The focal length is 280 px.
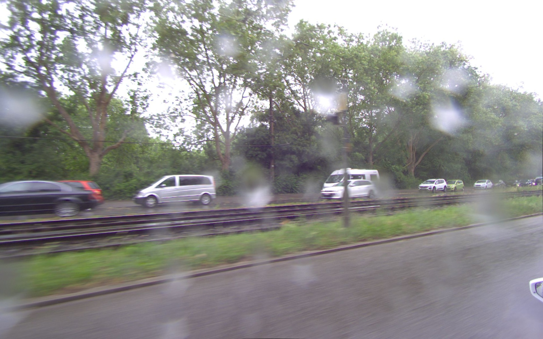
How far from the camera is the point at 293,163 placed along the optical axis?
104 ft

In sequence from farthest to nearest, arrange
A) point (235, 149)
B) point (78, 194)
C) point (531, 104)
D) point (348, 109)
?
1. point (531, 104)
2. point (235, 149)
3. point (78, 194)
4. point (348, 109)

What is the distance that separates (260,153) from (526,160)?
81311 millimetres

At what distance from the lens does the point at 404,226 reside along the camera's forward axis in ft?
23.2

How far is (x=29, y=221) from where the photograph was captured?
805 cm

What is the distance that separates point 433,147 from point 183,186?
1823 inches

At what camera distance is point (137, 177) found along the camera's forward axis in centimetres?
2118

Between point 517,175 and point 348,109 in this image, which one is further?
point 517,175

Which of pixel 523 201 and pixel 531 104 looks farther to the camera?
pixel 531 104

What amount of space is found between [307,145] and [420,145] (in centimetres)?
2753

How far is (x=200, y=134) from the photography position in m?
34.4

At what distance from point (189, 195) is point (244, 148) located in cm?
1109

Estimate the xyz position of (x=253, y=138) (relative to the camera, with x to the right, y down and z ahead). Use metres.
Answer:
(-1.95, -3.12, 27.50)

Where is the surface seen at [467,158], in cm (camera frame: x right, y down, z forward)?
(3694, -231, 5301)

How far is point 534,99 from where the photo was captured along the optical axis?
57851mm

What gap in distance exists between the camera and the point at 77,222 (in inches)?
296

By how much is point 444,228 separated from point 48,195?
13.5 meters

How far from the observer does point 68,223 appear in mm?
7321

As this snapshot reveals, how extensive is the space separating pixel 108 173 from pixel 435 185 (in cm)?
3425

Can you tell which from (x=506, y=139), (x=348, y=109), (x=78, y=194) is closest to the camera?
(x=348, y=109)

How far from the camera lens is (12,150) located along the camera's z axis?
19619mm

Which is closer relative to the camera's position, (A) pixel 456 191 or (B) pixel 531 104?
(A) pixel 456 191

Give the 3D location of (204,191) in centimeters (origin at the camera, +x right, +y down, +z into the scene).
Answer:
(-439, 120, 1779)
